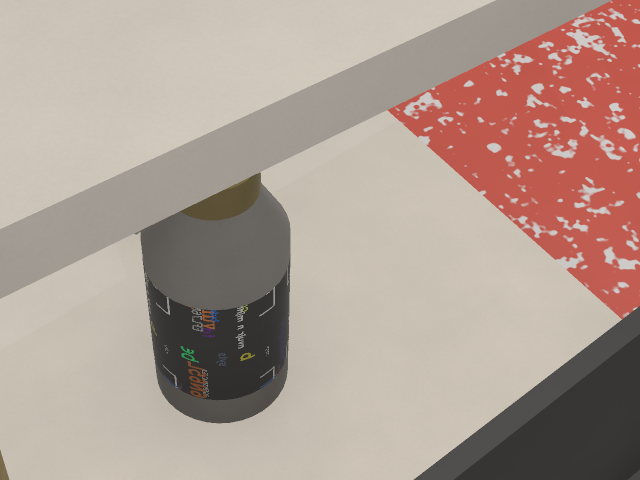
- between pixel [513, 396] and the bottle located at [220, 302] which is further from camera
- Looks like pixel [513, 396].
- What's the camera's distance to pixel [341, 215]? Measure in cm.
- I'd say 51.2 cm.
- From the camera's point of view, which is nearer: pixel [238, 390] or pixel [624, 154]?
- Pretty sure it's pixel [238, 390].
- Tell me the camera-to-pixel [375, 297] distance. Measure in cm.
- Estimated at 48.2 cm.
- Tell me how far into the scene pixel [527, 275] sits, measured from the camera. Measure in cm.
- 49.3 cm from the camera.
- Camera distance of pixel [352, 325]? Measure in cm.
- Approximately 47.3 cm.
